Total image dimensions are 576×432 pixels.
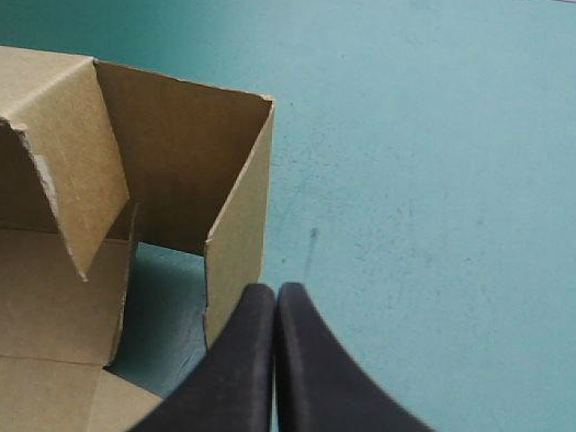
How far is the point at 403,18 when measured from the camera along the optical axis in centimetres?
61.1

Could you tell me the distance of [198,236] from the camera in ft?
1.338

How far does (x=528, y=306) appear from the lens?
461 mm

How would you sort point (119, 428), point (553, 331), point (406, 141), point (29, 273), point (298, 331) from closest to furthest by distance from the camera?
point (298, 331), point (119, 428), point (29, 273), point (553, 331), point (406, 141)

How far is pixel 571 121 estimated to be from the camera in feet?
1.830

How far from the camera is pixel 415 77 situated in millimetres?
569

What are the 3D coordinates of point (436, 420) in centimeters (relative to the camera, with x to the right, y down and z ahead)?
(10.7, 14.8, 41.4)

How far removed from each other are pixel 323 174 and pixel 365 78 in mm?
131

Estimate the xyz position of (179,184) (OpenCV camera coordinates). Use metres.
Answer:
(-0.072, -0.021, 0.354)

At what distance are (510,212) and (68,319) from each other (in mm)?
381

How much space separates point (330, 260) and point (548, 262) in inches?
7.35

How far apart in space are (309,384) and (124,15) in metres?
0.587

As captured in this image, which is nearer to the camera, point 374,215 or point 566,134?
point 374,215

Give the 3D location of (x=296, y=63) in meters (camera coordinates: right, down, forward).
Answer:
(0.009, -0.163, 0.568)

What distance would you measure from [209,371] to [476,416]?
38.6 centimetres

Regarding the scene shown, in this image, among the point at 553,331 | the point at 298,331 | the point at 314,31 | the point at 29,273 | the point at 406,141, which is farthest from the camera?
the point at 314,31

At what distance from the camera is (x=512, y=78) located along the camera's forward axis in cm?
57.9

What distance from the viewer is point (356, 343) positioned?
435mm

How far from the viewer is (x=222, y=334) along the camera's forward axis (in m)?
0.096

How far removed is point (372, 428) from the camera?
70 millimetres

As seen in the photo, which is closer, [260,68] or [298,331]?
[298,331]

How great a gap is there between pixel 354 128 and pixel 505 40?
0.219 m

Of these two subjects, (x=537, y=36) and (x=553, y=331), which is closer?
(x=553, y=331)
